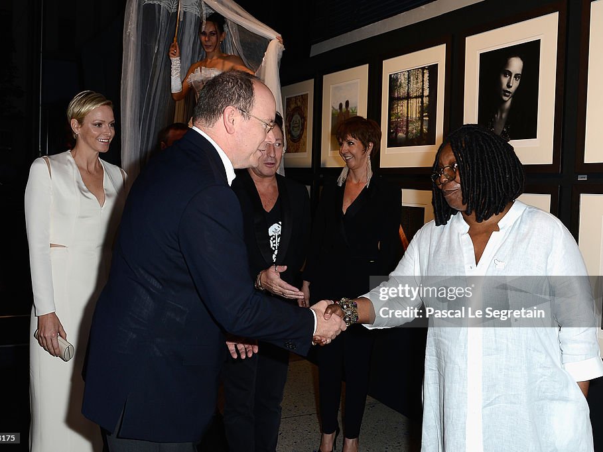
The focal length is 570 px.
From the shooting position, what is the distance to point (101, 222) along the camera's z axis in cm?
289

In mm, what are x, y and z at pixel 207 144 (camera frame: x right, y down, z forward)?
(-289, -250, 1748)

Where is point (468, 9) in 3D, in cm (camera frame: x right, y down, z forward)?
(100, -130, 340)

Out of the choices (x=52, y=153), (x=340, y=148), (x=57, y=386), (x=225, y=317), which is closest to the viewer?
(x=225, y=317)

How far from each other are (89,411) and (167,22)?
10.7ft

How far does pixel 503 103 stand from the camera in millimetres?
3100

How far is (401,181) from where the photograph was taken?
405cm

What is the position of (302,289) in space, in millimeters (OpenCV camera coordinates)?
(9, 412, 3703)

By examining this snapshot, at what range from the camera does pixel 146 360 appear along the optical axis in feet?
5.45

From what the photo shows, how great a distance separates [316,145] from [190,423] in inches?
140

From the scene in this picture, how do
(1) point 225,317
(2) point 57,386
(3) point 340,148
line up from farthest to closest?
1. (3) point 340,148
2. (2) point 57,386
3. (1) point 225,317

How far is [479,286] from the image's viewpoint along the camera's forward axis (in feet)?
6.06

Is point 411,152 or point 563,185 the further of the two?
point 411,152

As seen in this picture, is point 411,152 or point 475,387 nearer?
point 475,387

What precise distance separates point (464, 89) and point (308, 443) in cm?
243

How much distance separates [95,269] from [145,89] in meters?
1.76

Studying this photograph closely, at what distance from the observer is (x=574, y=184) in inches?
109

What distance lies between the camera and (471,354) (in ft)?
5.95

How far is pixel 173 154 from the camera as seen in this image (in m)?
1.73

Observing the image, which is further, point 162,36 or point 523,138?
point 162,36

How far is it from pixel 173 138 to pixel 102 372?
2199mm

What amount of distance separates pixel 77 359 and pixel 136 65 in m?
2.19

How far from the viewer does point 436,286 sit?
1.98 metres
